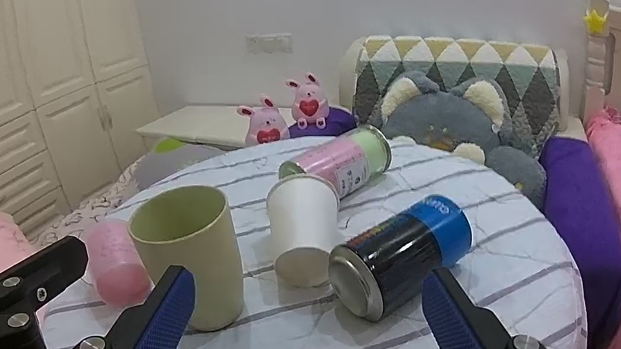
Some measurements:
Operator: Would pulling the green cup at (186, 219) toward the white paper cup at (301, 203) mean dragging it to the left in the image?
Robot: No.
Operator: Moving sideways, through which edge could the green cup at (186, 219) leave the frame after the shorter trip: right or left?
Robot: Left.
